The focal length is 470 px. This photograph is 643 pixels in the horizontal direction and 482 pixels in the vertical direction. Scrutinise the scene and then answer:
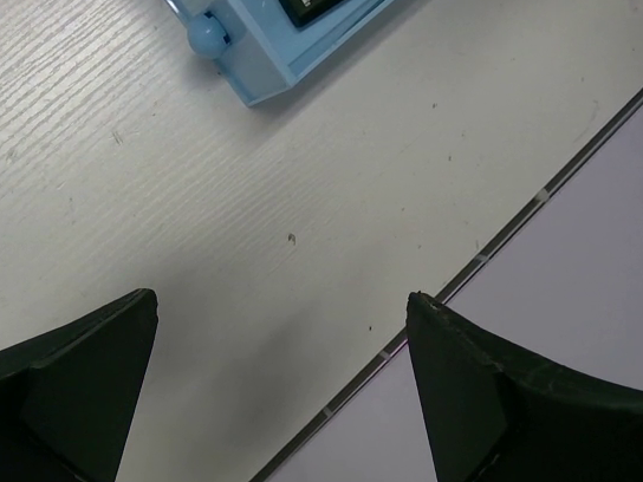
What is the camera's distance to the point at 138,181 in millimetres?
235

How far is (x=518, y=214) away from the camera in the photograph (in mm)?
334

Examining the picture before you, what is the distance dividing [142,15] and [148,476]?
0.25 meters

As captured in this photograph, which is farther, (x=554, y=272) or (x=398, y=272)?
(x=554, y=272)

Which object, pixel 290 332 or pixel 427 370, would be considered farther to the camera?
pixel 290 332

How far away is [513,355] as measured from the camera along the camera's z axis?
0.09 metres

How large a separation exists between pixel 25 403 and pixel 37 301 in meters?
0.17

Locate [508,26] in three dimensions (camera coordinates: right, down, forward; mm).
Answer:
(120, -138, 306)

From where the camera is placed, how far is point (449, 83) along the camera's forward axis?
11.63 inches

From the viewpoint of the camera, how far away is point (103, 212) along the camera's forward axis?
0.755ft

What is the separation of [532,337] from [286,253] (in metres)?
0.21

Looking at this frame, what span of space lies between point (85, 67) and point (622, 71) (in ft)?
1.18

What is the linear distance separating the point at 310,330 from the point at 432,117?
152 mm

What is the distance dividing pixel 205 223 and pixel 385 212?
0.11 metres

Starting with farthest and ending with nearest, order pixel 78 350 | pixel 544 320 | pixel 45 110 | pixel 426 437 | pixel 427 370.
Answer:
pixel 544 320 > pixel 426 437 > pixel 45 110 > pixel 427 370 > pixel 78 350

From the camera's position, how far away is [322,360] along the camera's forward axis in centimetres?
29.2

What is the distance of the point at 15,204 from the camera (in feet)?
0.70

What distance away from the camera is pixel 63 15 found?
0.692ft

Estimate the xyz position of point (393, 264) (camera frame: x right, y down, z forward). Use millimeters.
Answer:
(46, 15, 301)

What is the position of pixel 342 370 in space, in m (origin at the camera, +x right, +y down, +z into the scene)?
(0.013, 0.083, 0.299)

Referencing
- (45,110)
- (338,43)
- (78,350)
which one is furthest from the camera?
(45,110)

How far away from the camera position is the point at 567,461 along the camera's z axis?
0.203ft

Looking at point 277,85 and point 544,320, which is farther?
point 544,320
